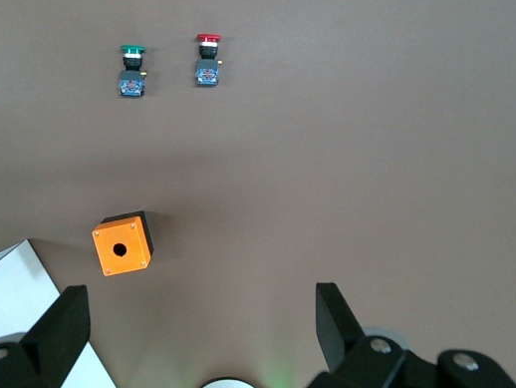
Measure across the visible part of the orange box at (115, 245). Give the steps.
Physical span ≈ 8.6 cm
Edge pixels: (97, 250), (150, 237)
Span in pixels = √((150 − 97)² + (250 − 237)²) = 55 px
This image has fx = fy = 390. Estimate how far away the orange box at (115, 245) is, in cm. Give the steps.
Distance from the camera = focal length × physical span / span in pixels = 390 × 8.6 / 55 = 61.0 cm
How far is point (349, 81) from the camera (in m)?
0.63
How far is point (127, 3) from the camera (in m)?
0.61
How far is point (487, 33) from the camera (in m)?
0.62
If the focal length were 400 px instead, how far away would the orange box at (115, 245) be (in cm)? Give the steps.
Distance from the camera = focal length × physical span / span in pixels = 400 × 8.6 / 55 = 62.5 cm
